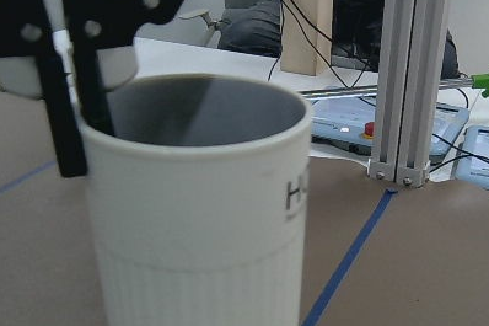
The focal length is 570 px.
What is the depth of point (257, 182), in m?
0.207
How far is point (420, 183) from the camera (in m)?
0.648
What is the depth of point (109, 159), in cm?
20.2
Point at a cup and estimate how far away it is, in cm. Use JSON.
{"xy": [197, 188], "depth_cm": 20.0}
